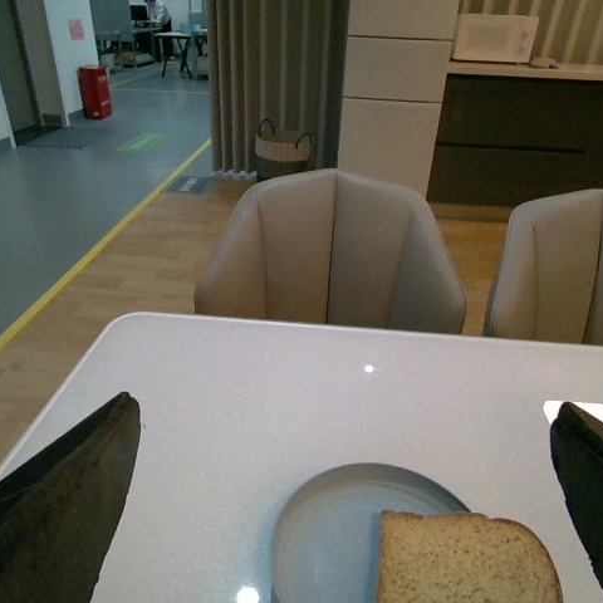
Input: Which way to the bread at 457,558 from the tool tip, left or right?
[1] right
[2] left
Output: 1
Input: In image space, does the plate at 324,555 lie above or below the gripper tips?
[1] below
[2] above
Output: 1
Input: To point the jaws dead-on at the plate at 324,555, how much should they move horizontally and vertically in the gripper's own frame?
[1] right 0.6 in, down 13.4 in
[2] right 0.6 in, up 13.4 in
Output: 1
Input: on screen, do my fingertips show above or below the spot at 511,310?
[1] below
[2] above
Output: 1
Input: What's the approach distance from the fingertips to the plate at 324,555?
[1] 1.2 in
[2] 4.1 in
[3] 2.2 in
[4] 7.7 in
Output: 4
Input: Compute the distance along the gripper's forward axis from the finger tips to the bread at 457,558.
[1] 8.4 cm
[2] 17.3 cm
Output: 2
